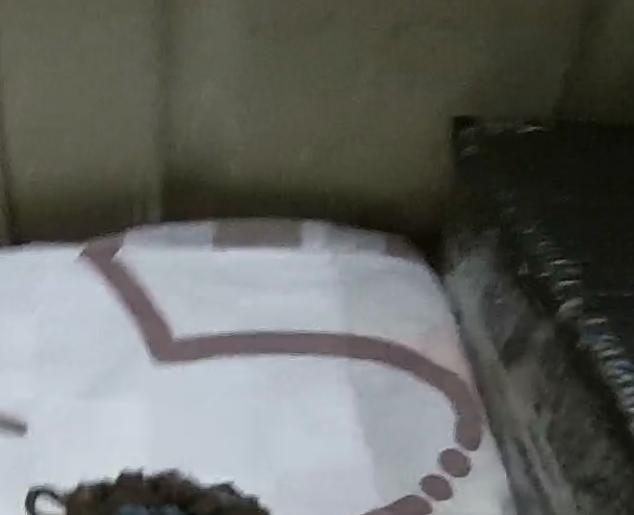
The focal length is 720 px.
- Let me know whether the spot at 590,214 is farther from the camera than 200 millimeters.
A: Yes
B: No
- A
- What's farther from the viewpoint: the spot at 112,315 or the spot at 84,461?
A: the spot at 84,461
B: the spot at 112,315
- B
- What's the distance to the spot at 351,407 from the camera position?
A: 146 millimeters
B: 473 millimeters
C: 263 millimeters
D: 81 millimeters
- C
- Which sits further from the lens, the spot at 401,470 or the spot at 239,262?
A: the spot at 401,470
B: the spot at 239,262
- B
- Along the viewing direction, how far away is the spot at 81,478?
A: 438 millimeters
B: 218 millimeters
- B
